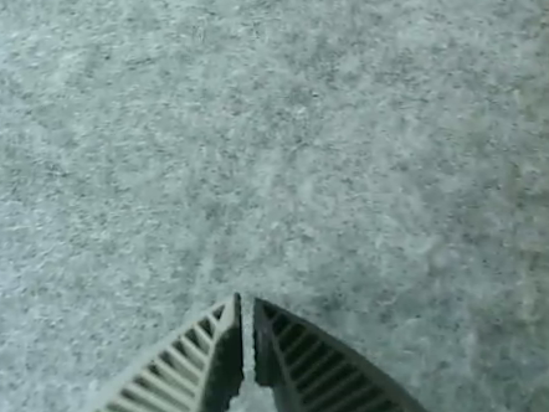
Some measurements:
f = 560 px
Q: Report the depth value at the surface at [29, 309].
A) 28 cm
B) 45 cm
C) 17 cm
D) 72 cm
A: C)
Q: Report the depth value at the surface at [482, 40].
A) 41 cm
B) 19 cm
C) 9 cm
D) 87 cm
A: B)
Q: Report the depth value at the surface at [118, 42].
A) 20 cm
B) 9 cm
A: A)
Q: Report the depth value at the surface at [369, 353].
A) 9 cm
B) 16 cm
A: B)
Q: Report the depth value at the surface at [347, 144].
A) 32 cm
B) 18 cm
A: B)
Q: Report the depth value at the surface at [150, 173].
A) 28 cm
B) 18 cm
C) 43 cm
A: B)
